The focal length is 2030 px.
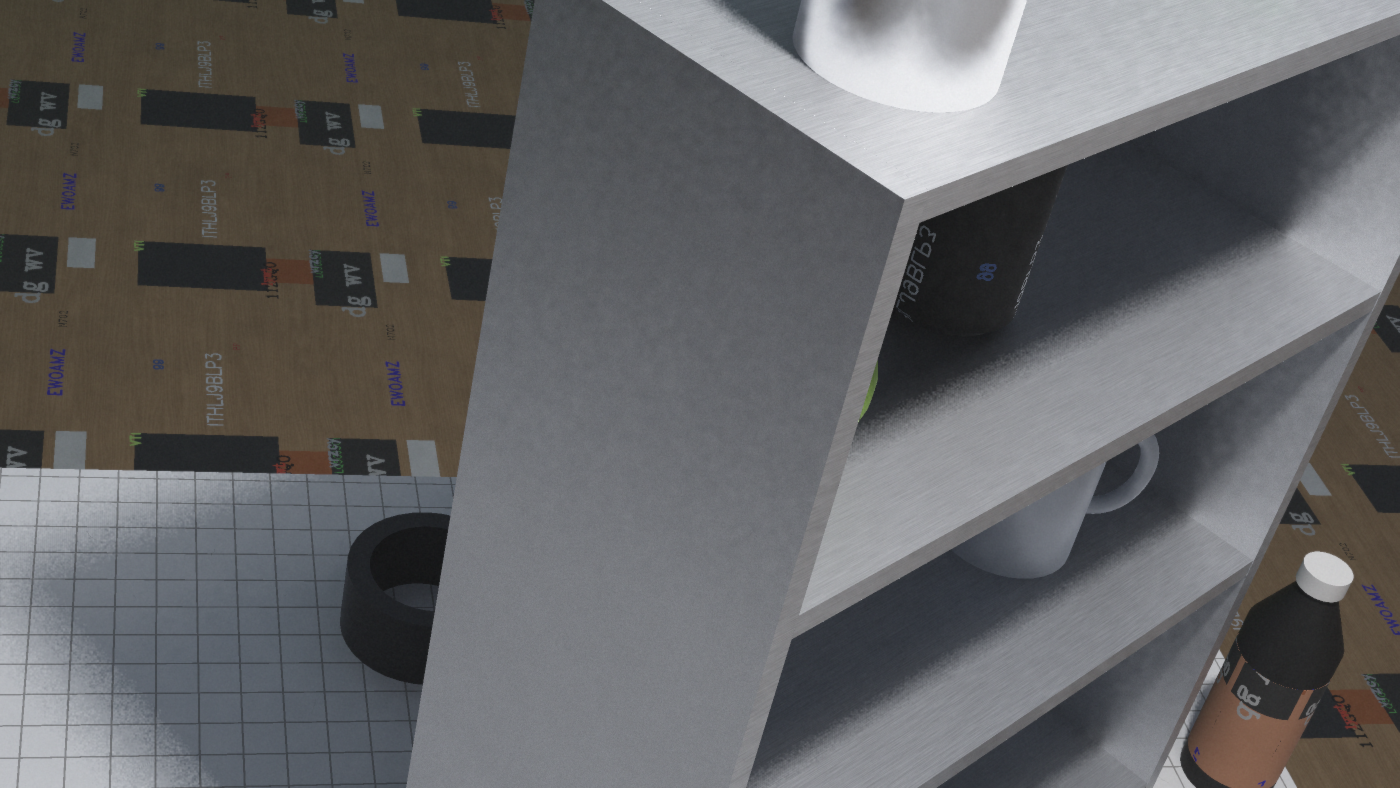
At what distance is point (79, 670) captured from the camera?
1172mm

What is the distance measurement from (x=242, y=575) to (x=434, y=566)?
0.389 feet

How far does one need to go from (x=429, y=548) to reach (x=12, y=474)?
27.4 centimetres

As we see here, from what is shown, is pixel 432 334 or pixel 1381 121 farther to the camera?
pixel 432 334

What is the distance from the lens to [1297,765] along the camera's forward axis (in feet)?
7.367

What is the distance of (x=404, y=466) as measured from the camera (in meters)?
2.354

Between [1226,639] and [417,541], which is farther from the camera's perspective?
[1226,639]

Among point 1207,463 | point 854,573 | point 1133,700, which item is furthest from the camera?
point 1133,700

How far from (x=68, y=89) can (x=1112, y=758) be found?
82.05 inches

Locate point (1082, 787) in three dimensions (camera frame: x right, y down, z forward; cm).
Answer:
(23.4, 24.1, 124.0)

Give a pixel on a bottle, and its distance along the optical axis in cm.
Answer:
(1270, 681), 121.1 cm

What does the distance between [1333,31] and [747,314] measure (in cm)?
28.9

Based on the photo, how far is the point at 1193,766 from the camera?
127.6 centimetres

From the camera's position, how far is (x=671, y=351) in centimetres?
73.5

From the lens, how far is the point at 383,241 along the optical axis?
2720 mm

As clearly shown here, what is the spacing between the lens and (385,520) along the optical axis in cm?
125.5

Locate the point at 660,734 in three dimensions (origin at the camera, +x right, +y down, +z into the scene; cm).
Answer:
(-1.6, 13.7, 81.2)

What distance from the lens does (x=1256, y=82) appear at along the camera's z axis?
0.779 m
